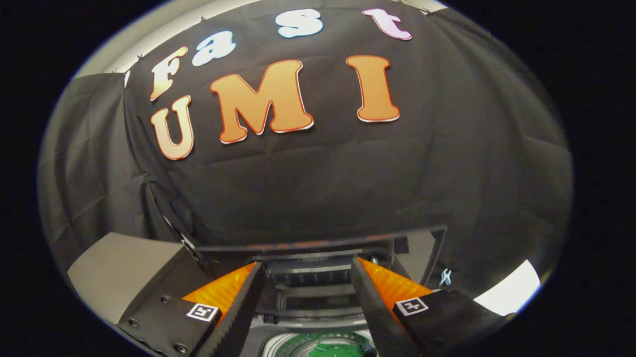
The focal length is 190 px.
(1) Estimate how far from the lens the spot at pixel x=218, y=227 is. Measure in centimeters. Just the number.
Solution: 84.4
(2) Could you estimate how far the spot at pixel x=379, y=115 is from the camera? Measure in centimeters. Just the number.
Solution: 60.0
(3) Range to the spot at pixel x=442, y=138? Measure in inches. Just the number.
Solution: 23.8
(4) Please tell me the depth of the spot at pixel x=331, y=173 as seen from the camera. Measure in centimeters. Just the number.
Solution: 67.6
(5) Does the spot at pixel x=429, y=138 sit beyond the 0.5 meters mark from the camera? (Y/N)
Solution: Y.
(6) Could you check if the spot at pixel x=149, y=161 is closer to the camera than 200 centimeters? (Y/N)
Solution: Y.
